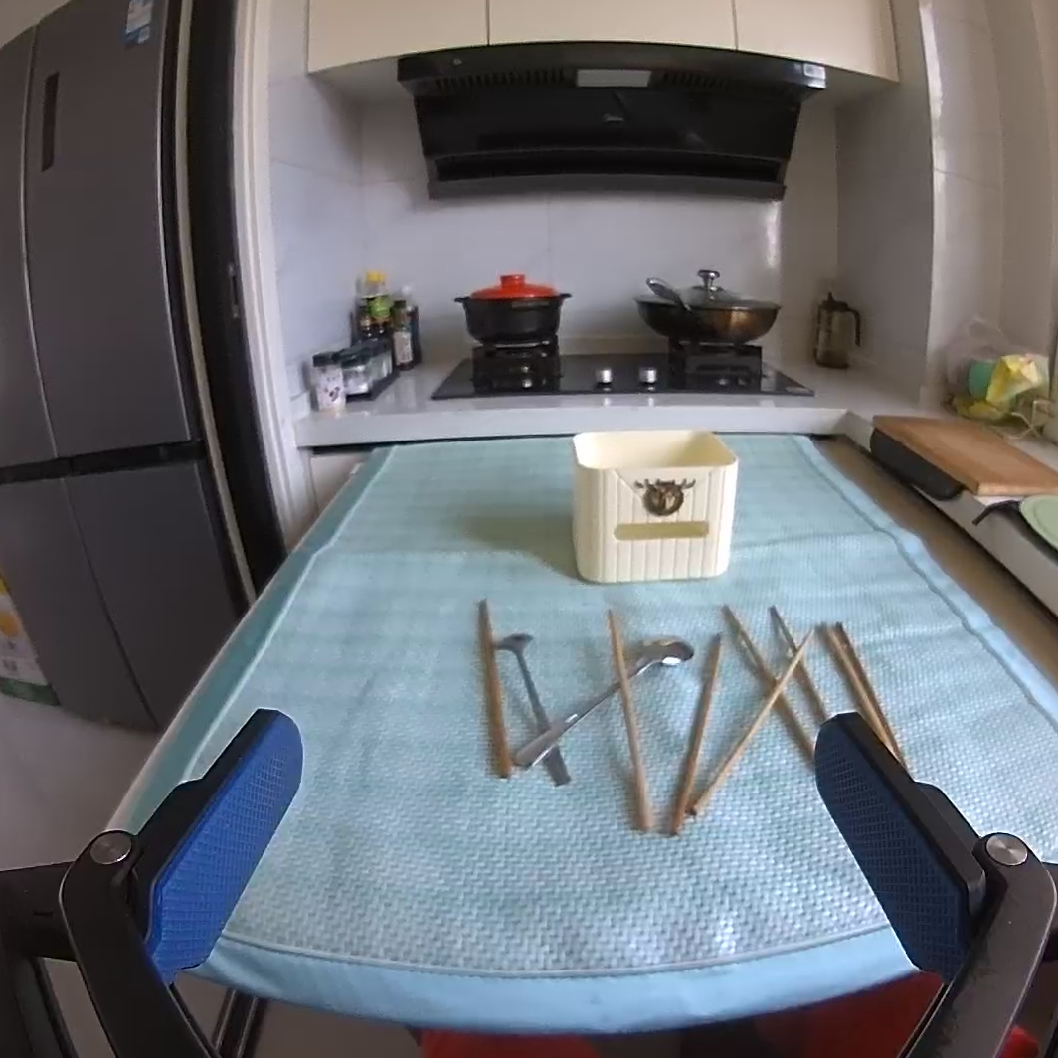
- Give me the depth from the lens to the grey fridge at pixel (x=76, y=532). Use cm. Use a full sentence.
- Relative to the camera, the grey fridge at pixel (x=76, y=532) sits at a depth of 110.3 cm.
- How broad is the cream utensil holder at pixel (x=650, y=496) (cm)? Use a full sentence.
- The real-world width of the cream utensil holder at pixel (x=650, y=496) is close to 16.2 cm.
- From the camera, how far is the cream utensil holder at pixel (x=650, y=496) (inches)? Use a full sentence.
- From the lens, the cream utensil holder at pixel (x=650, y=496) is about 23.3 in away.
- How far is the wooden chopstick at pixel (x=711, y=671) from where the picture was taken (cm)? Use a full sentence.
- The camera sees the wooden chopstick at pixel (x=711, y=671) at a depth of 49.5 cm.
